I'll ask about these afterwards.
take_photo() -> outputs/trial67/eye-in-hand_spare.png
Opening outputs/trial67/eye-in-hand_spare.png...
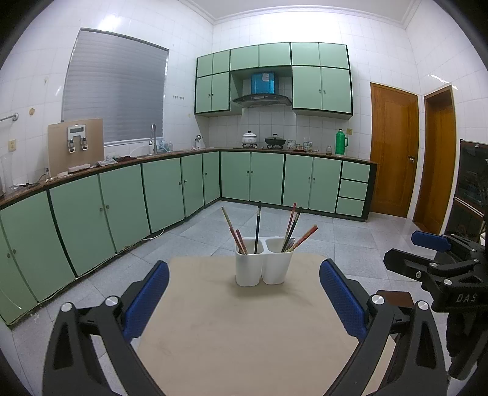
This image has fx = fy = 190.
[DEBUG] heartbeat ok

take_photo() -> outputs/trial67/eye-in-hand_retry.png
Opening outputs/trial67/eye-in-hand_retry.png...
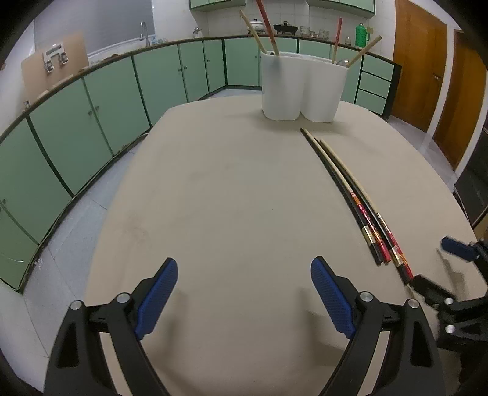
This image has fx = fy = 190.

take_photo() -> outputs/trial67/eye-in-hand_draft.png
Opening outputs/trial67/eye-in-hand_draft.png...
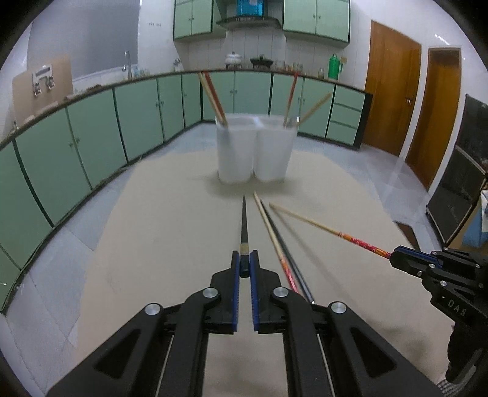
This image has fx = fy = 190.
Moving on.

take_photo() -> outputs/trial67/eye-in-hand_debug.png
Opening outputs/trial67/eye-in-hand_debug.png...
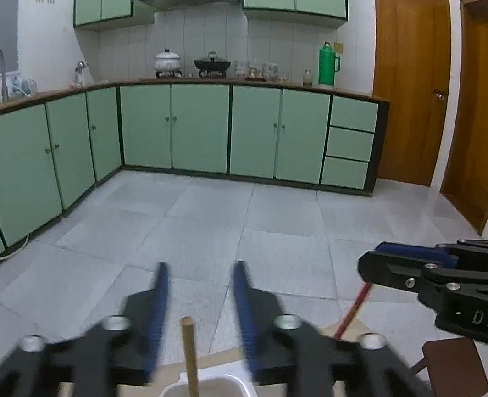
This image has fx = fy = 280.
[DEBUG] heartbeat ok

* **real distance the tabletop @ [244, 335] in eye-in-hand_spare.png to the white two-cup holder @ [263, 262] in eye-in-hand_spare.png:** 0.194 m
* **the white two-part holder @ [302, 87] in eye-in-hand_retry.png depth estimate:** 0.256 m
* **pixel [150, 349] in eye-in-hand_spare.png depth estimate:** 0.271 m
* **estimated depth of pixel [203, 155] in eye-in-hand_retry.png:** 0.242 m
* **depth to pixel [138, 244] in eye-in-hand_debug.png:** 1.399 m
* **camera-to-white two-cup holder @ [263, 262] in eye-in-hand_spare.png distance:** 0.468 m
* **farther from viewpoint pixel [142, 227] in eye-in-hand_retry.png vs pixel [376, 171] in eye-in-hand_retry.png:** pixel [376, 171] in eye-in-hand_retry.png
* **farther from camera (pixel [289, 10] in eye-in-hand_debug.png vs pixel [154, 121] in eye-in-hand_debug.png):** pixel [154, 121] in eye-in-hand_debug.png
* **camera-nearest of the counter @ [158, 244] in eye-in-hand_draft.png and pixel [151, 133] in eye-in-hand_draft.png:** the counter @ [158, 244] in eye-in-hand_draft.png
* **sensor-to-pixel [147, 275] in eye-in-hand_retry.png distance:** 0.138 m
